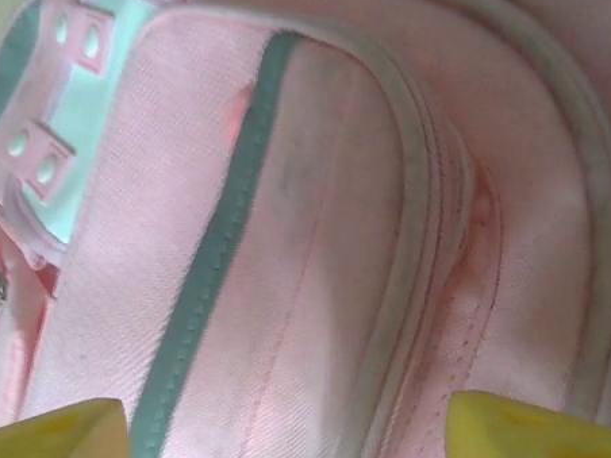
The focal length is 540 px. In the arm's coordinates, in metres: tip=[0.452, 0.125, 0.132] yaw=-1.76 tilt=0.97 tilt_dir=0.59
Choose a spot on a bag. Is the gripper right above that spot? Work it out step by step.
Bag: at (376, 193)
Spot straight below the gripper: (393, 400)
Offset right in the image: about 0.000 m
Offset up in the image: about 0.046 m
Image right, in the arm's axes = (cos(yaw), sin(yaw)) = (cos(-1.76), sin(-1.76)) = (-0.188, -0.982)
Image up, in the arm's axes = (-sin(yaw), cos(yaw)) = (0.982, -0.188)
Move = offset right * image right + offset up * image up = 0.000 * (-0.188, -0.982) + 0.046 * (0.982, -0.188) = (0.045, -0.009) m
New position = tip + move = (0.452, 0.125) + (0.045, -0.009) = (0.497, 0.116) m
Length of the move = sqrt(0.045^2 + (-0.009)^2) = 0.046 m
Lined up (within 0.02 m)? 0.046 >= 0.02, so no
